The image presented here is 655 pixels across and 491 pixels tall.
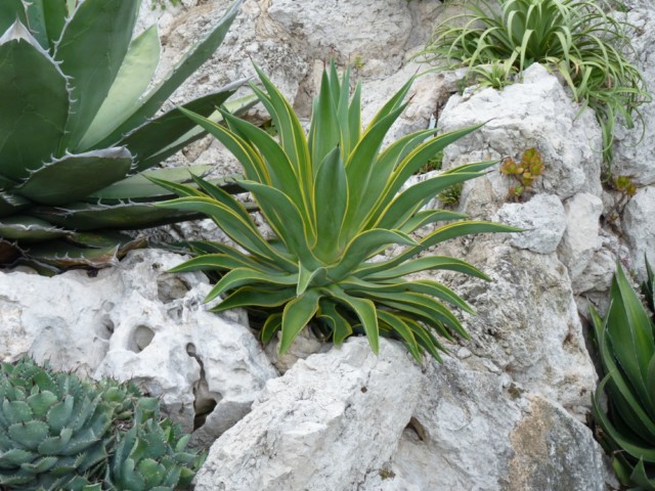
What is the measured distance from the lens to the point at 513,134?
3436 millimetres

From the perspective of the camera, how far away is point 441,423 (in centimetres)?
260

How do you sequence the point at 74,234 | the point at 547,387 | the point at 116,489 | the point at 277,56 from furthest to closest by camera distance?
the point at 277,56 → the point at 547,387 → the point at 74,234 → the point at 116,489

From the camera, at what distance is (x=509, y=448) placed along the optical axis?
2631mm

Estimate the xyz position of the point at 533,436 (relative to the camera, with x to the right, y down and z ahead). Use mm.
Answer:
(826, 764, 2703)

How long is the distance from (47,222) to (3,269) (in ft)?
0.74

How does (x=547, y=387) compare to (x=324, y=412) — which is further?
(x=547, y=387)

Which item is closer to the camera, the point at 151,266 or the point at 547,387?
the point at 151,266

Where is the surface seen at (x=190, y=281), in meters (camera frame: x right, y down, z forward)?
(-0.51, 0.13, 2.51)

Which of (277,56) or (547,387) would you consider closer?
(547,387)

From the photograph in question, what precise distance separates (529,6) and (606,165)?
3.47 feet

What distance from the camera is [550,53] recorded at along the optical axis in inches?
161

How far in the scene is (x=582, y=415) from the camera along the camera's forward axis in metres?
3.15

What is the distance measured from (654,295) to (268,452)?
2.51 meters

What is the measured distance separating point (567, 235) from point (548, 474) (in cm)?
127

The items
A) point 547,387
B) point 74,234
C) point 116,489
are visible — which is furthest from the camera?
point 547,387

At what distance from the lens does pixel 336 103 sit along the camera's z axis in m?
2.67

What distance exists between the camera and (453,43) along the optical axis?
13.3 feet

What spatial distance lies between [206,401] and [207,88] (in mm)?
2259

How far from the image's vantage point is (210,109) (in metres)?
2.60

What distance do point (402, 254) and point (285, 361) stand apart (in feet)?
1.91

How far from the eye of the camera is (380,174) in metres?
2.51

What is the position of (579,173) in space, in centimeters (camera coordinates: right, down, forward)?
(129, -37, 346)
